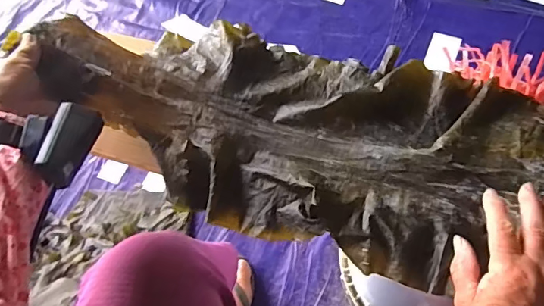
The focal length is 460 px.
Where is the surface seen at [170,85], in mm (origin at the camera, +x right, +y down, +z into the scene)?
(-105, -71, 501)

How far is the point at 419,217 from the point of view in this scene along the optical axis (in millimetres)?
415

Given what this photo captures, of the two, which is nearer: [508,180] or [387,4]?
[508,180]

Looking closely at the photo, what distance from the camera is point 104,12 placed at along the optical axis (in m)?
1.245

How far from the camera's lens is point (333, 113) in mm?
469

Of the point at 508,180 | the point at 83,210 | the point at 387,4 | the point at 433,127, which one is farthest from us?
the point at 387,4

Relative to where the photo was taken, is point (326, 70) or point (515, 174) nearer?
point (515, 174)

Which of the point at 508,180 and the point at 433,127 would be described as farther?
the point at 433,127

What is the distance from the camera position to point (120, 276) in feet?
1.414

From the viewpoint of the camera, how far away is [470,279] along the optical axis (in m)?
0.363

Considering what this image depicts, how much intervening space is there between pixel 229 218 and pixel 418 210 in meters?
0.186

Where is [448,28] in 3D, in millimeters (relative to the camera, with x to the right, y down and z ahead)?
(417, -295, 1050)

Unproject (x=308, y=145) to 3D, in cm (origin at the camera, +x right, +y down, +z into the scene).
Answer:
(3.8, -0.8, 46.7)

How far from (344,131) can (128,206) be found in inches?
24.72

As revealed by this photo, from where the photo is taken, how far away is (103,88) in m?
0.496

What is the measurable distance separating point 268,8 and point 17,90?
798 mm

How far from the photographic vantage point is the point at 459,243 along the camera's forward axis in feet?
1.282

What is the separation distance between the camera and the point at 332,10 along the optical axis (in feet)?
3.726

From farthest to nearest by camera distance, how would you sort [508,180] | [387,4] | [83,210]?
[387,4] > [83,210] > [508,180]

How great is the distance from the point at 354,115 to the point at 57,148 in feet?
0.877

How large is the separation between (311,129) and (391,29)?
2.272ft

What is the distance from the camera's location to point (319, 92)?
492mm

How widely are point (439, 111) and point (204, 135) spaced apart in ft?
0.796
